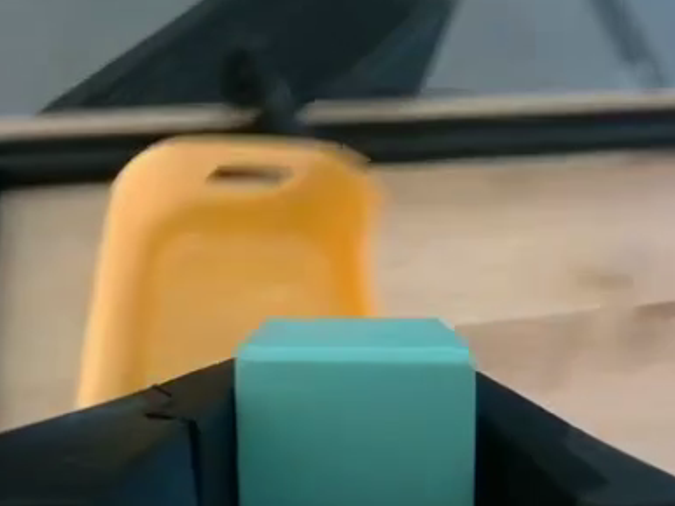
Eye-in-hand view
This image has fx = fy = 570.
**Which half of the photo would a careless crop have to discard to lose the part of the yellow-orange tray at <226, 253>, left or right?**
Left.

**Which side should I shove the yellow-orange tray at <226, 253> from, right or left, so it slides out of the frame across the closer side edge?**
Right.

